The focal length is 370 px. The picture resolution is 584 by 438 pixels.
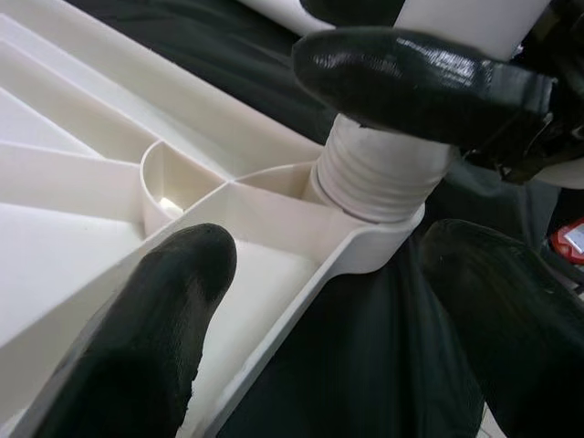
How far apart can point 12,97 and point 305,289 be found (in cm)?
19.7

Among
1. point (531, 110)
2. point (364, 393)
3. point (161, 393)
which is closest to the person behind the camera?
point (161, 393)

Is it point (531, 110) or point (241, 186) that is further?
point (241, 186)

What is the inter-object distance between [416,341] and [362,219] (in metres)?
0.063

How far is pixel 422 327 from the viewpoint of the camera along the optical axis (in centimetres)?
17.9

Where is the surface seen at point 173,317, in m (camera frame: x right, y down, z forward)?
(-0.021, 0.017, 0.064)

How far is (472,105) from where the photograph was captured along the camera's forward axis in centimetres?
8.3

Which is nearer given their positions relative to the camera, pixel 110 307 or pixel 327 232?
pixel 110 307

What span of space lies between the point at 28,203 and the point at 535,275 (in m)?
0.186

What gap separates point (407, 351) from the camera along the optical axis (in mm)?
167

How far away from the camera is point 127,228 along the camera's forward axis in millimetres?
164

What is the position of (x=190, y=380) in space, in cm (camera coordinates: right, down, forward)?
(-2.1, 3.2, 7.4)

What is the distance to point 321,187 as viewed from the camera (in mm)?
173

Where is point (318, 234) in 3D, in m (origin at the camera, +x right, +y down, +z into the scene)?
(0.011, 0.007, 0.168)

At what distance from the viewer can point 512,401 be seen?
0.066 metres

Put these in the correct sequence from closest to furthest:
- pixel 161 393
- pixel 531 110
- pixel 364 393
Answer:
pixel 161 393
pixel 531 110
pixel 364 393

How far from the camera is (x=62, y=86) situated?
0.642 feet

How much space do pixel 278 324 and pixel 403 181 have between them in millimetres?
78

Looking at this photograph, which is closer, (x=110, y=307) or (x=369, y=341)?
(x=110, y=307)

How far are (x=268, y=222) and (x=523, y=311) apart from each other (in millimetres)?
121

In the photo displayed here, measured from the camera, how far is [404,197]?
0.158m

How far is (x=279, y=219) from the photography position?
170 mm
